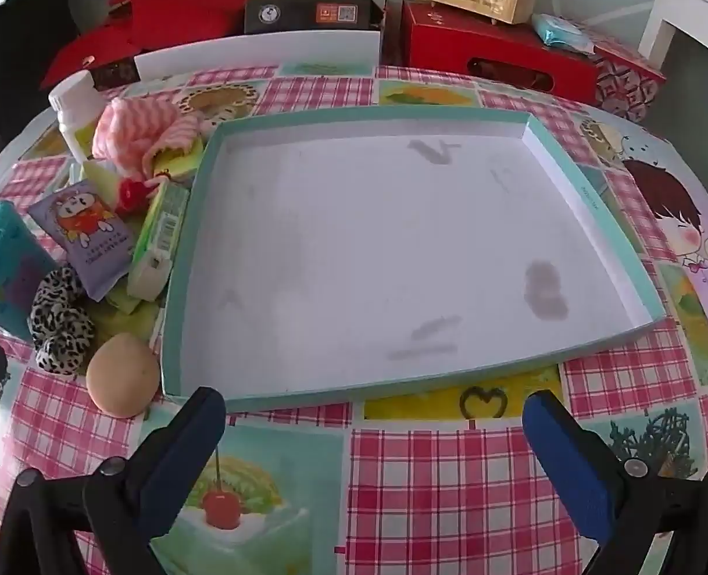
farther of the spot at pixel (171, 486) and the spot at pixel (160, 285): spot at pixel (160, 285)
farther of the spot at pixel (72, 289) and the spot at pixel (463, 132): spot at pixel (463, 132)
farther of the spot at pixel (524, 503) and the spot at pixel (501, 3): spot at pixel (501, 3)
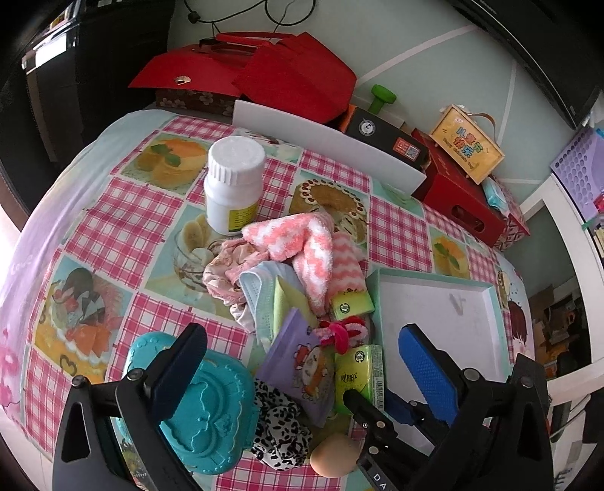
farther of the spot at pixel (264, 73) and the spot at pixel (137, 107): spot at pixel (137, 107)
farther of the spot at pixel (388, 441) and the spot at pixel (154, 125): spot at pixel (154, 125)
farther of the spot at pixel (372, 110) and the spot at pixel (128, 185): spot at pixel (372, 110)
